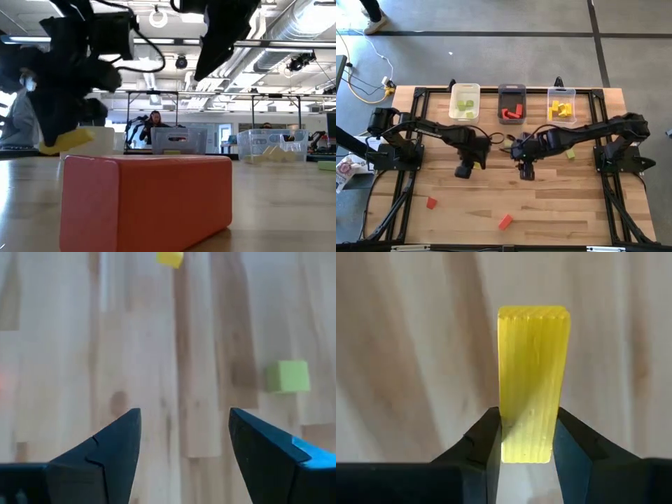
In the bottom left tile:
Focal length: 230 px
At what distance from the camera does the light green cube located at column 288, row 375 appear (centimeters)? 22.3 centimeters
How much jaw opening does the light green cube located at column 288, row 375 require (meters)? 0.044 meters
